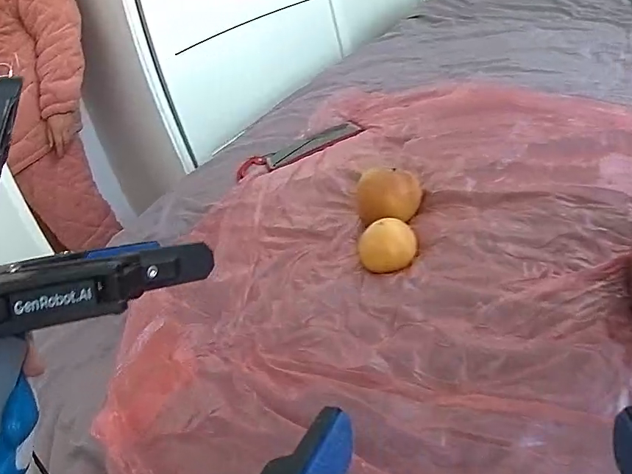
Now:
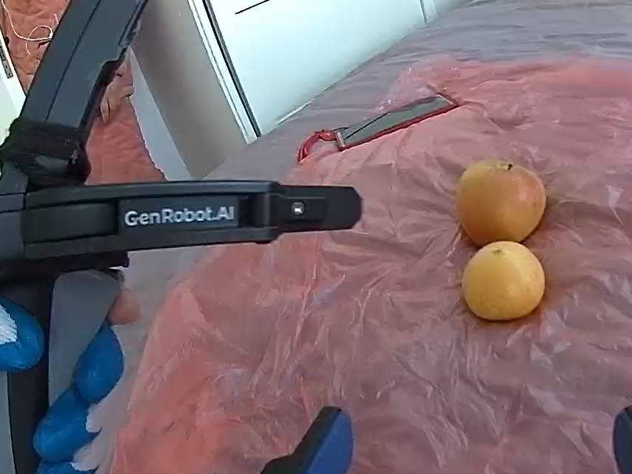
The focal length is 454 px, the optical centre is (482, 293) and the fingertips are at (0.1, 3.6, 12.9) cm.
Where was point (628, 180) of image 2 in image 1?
[483, 172]
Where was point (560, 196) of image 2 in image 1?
[432, 188]
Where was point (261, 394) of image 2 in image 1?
[221, 336]
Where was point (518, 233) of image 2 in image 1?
[401, 216]
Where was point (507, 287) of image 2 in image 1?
[389, 247]
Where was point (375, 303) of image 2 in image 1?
[300, 269]
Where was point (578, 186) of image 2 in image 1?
[446, 180]
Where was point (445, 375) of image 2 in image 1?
[347, 305]
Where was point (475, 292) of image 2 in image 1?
[367, 252]
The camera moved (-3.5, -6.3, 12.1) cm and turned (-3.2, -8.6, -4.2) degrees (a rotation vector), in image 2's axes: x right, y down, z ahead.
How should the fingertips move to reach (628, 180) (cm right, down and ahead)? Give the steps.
Match in image 1: (483, 172)
Lens distortion: too large to triangulate
Depth by eye: about 33.7 cm
Right of the camera: about 11.6 cm
Down from the camera: about -8.9 cm
Offset = (right, down, depth) - fingertips = (11.6, -8.9, 33.7) - (0.1, 3.6, 12.9) = (11.5, -12.5, 20.8) cm
Would the fingertips close on that exact spot? no
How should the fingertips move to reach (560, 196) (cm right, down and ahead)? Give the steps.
Match in image 1: (432, 188)
Lens distortion: too large to triangulate
Depth by eye: about 34.6 cm
Right of the camera: about 6.1 cm
Down from the camera: about -7.6 cm
Offset = (right, down, depth) - fingertips = (6.1, -7.6, 34.6) - (0.1, 3.6, 12.9) = (6.0, -11.2, 21.7) cm
Would the fingertips close on that exact spot? no
